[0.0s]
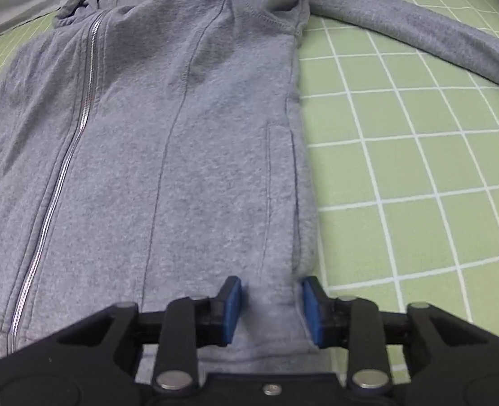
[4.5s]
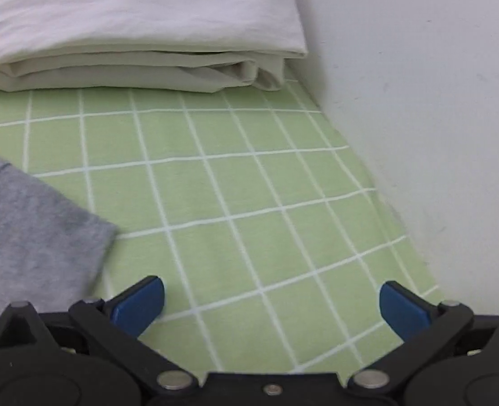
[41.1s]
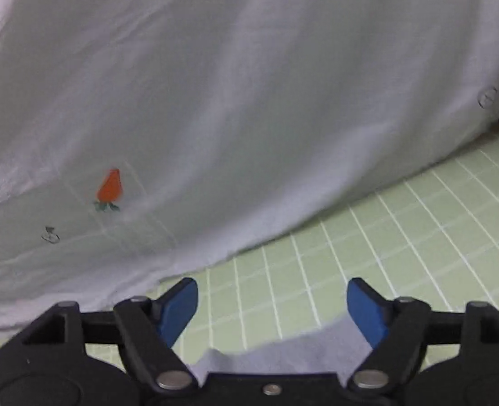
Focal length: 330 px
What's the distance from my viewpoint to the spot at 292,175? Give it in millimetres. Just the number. 369
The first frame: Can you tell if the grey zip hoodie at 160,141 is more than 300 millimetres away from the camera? No
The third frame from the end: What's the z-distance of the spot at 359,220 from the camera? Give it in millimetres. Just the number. 190
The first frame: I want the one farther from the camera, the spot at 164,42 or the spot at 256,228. spot at 164,42
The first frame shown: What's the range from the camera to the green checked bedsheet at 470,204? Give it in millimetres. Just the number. 180
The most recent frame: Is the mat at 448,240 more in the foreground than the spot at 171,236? Yes
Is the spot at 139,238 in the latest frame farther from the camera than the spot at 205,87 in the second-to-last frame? Yes
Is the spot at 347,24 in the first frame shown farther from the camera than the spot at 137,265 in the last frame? No
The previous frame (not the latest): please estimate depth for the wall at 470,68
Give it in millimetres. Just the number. 171
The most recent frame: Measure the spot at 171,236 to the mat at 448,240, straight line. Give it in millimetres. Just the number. 327
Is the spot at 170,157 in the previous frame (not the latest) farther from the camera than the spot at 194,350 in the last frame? No
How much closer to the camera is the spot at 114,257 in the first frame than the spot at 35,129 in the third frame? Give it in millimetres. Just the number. 119
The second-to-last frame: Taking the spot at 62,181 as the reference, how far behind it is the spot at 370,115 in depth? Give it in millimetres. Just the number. 87
